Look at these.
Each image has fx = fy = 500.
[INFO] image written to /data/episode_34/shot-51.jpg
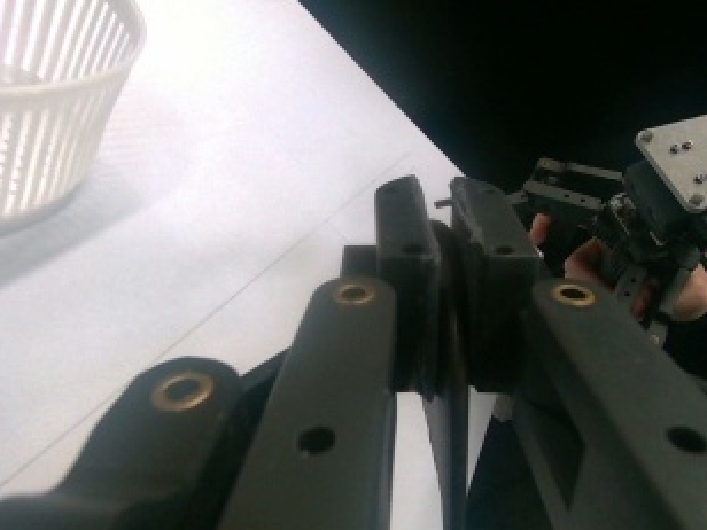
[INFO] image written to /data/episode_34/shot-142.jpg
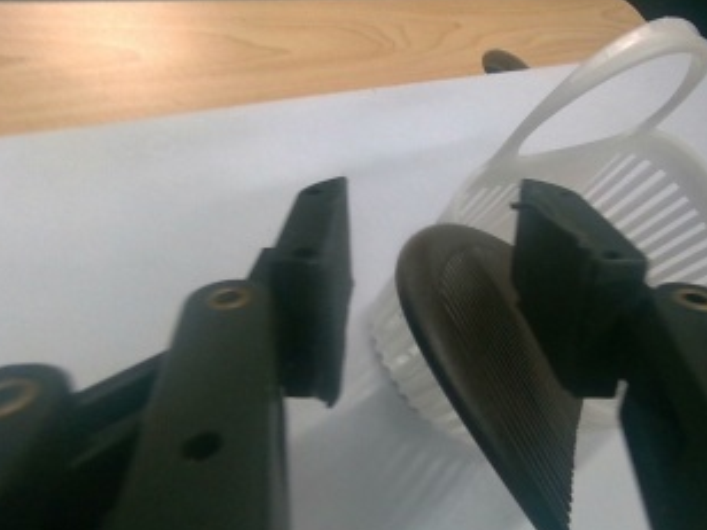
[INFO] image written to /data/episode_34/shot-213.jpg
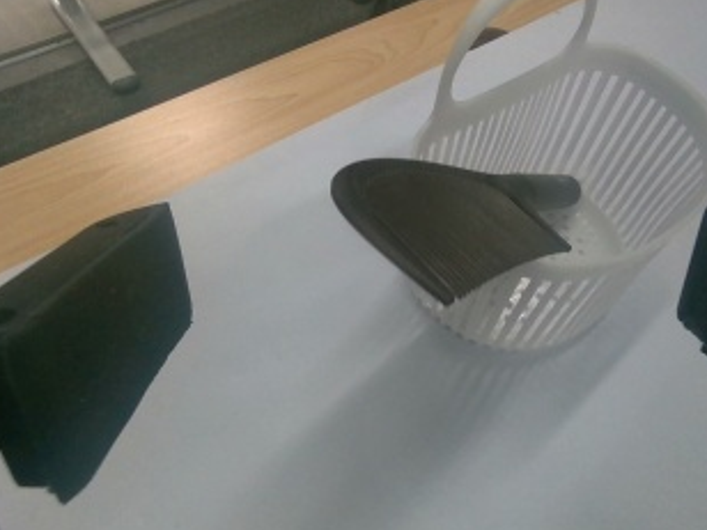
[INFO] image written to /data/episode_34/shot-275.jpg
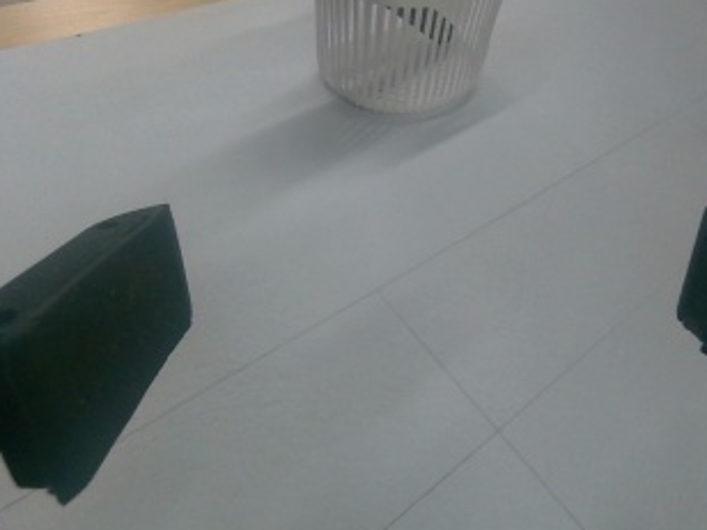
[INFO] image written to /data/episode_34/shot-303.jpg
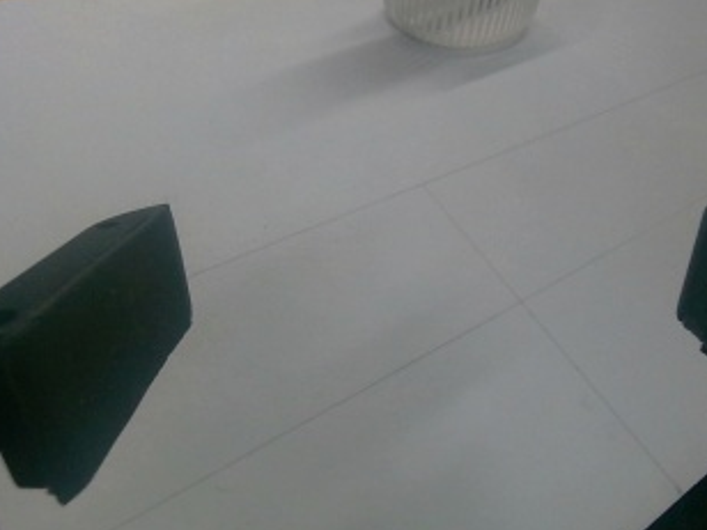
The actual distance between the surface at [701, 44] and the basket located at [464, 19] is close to 220 mm.
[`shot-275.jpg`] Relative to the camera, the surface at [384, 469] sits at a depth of 209 mm.
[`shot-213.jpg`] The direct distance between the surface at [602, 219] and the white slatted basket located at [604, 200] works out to 11 mm.
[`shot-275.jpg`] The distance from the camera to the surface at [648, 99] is 382 mm.
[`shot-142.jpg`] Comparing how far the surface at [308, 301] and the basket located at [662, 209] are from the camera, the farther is the basket located at [662, 209].
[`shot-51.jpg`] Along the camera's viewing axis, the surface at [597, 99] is 1033 mm out.
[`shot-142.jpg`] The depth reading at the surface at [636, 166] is 205 mm.
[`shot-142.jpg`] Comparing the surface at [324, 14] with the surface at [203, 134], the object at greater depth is the surface at [324, 14].
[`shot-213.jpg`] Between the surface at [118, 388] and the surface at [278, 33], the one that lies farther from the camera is the surface at [278, 33].
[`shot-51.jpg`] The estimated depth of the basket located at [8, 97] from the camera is 187 mm.
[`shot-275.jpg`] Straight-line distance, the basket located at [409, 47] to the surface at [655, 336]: 219 mm.
